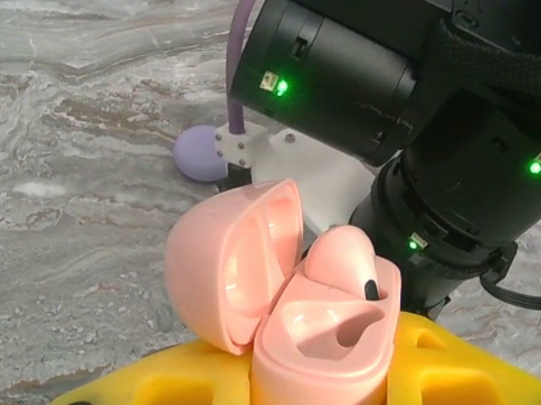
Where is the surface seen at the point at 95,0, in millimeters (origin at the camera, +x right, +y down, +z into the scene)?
(-182, -211, 520)

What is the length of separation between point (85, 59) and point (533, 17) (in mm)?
401

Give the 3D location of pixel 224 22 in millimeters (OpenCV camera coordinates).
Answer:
(-49, -192, 526)

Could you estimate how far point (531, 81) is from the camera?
12.4 centimetres

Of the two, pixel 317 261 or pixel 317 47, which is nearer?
pixel 317 261

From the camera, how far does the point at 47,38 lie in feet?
1.53

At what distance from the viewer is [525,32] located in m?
0.14

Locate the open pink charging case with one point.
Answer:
(322, 351)

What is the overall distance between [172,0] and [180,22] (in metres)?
0.04

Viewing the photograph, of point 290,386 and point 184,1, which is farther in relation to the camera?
point 184,1

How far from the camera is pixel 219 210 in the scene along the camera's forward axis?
8.1cm

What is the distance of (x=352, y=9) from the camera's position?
142 millimetres

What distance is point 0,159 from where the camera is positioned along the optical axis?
37.1 cm

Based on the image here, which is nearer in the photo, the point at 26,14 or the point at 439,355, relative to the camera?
the point at 439,355

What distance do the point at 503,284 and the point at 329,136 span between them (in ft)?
0.83

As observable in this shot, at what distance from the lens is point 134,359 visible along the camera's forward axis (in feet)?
0.96

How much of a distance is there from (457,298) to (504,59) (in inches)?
9.86

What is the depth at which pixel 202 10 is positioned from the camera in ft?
1.75
